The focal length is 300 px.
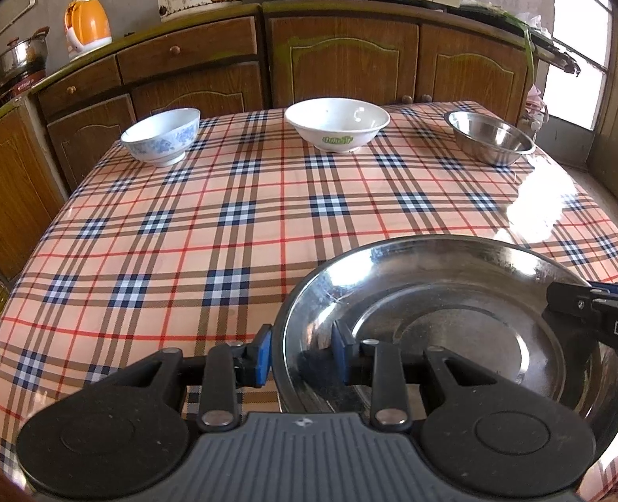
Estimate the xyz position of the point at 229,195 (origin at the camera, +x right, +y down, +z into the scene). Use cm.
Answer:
(-9.5, -6.8, 34.2)

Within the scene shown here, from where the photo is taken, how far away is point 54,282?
24.2 centimetres

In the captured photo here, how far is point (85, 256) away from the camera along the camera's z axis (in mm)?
274

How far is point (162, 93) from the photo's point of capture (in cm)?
63.7

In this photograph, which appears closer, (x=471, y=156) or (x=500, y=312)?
(x=500, y=312)

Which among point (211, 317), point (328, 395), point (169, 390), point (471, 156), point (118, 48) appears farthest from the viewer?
point (118, 48)

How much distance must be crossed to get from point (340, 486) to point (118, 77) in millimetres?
892

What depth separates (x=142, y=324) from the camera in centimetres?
22.0

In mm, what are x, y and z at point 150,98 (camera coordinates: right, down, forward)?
(-428, -420, 641)

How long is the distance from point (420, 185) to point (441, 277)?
187mm

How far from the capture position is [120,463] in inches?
1.47

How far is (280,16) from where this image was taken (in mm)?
529

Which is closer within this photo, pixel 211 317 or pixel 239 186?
pixel 211 317

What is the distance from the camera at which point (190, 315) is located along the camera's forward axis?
0.227m

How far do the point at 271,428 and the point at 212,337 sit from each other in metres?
0.174

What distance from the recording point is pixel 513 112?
0.676 meters

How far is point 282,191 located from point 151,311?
0.198 m

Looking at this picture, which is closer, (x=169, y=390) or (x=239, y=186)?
(x=169, y=390)

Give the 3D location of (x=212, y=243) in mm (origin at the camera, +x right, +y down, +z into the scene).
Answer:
(-97, -8, 286)

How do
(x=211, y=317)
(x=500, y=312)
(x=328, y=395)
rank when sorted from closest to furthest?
(x=328, y=395), (x=500, y=312), (x=211, y=317)

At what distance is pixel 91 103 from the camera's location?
1.977 ft

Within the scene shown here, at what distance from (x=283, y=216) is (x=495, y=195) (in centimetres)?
28.4

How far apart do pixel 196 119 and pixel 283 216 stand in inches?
8.64
